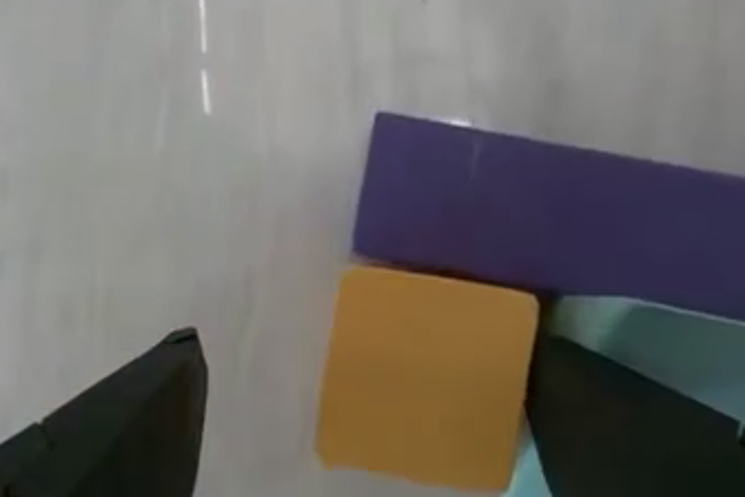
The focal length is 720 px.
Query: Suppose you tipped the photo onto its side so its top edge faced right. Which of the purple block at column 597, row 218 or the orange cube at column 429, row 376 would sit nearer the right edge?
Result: the purple block
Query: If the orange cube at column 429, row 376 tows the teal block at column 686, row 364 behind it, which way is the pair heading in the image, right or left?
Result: left
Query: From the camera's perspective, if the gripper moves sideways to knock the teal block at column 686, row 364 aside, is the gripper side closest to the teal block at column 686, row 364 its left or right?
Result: right
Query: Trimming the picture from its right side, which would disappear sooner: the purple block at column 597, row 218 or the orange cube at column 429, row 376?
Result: the purple block
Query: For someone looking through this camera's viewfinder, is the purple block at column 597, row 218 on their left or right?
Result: right
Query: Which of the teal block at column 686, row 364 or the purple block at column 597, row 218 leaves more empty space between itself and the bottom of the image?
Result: the purple block
